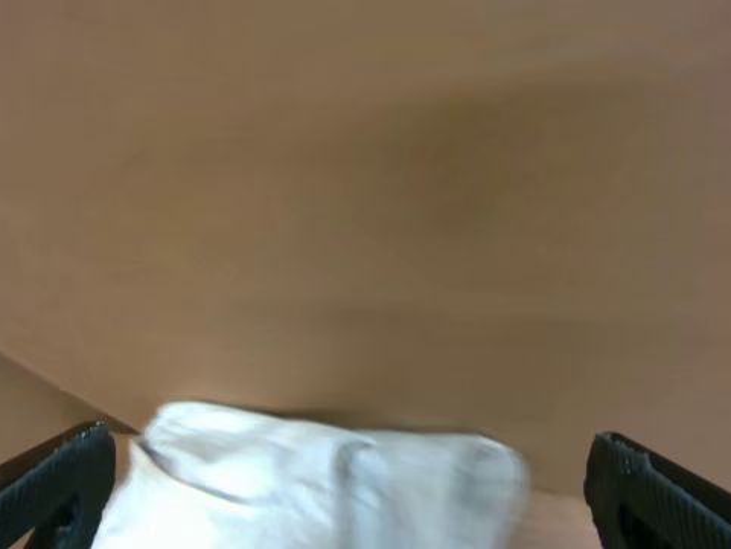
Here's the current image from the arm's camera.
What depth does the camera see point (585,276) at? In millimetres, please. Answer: Looks like 159 mm.
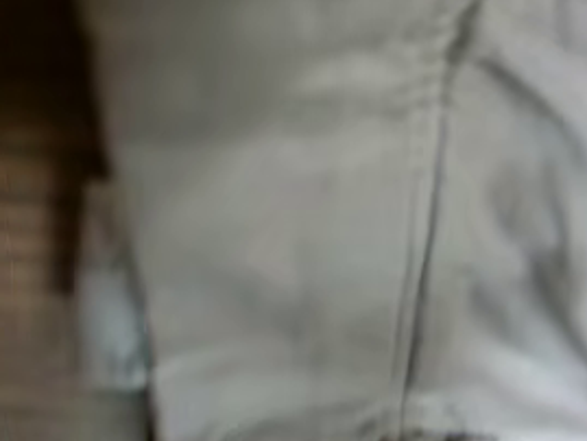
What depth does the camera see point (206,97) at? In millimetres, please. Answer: Looks like 133 mm.
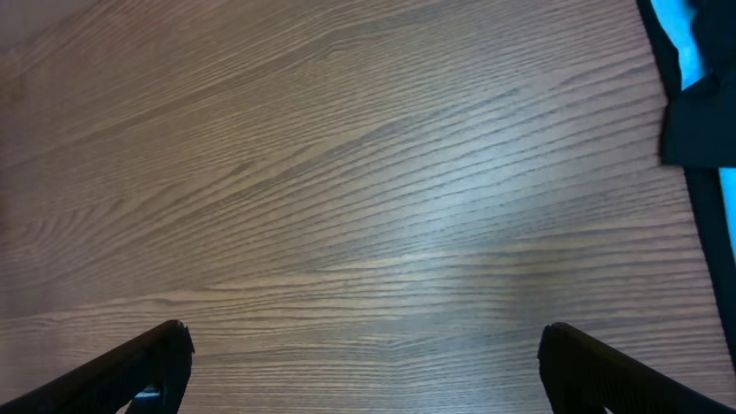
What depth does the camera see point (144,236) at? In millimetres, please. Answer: Looks like 434 mm.
